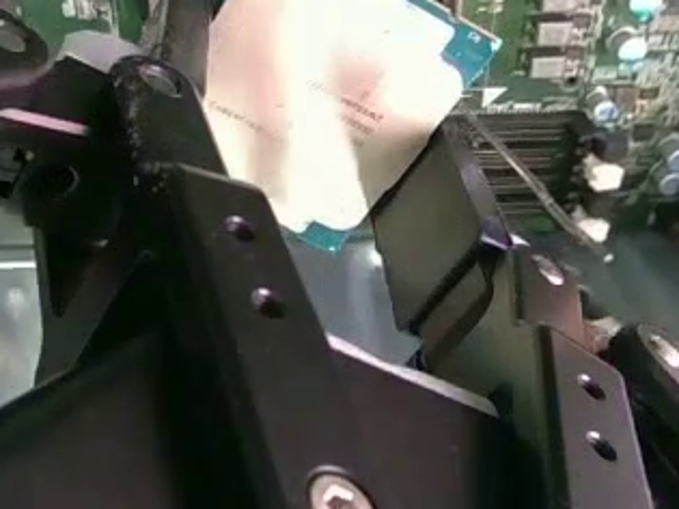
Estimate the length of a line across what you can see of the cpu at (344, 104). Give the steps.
Real span ≈ 4.3 cm
Opposite edges: (210, 26), (420, 149)
Span in the image = √((420 − 210)² + (149 − 26)²) = 243 px
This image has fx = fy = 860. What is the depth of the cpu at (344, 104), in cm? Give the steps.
Depth = focal length × real span / span in the image = 860 × 4.3 / 243 = 15.2 cm
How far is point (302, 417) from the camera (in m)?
0.067
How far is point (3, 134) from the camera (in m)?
0.101
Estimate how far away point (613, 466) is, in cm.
8.3
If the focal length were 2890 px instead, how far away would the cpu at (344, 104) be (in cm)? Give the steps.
Depth = focal length × real span / span in the image = 2890 × 4.3 / 243 = 51.1 cm
